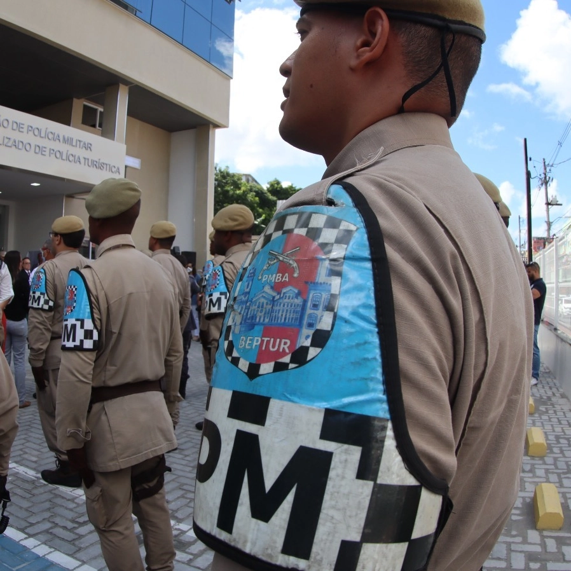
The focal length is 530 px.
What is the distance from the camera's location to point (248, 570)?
655 mm

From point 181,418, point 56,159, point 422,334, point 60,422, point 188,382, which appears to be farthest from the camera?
point 56,159

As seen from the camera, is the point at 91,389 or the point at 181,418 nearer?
the point at 91,389

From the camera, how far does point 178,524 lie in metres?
3.89

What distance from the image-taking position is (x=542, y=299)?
9.06 meters

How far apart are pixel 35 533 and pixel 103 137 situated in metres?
14.5

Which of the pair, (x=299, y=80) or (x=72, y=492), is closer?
(x=299, y=80)

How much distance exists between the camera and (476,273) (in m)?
0.78

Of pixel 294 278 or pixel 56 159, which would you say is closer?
pixel 294 278

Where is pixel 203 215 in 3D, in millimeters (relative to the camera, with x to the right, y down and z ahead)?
(-3157, -2669, 20156)

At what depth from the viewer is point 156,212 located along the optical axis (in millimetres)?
20703

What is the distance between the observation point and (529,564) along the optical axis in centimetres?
346

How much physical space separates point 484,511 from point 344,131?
72 cm

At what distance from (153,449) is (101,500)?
35 centimetres

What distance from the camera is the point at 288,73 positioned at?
1083 mm

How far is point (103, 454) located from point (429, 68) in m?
2.45

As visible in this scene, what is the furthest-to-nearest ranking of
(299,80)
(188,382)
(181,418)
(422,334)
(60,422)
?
(188,382), (181,418), (60,422), (299,80), (422,334)

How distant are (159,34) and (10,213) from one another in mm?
7552

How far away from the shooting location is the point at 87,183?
14.2 m

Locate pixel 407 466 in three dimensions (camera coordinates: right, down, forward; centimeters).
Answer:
(15, 22, 64)

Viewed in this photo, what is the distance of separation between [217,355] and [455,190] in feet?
1.50

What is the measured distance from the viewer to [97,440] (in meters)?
2.70

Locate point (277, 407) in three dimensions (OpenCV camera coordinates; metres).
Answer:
(-0.01, 0.15, 0.66)
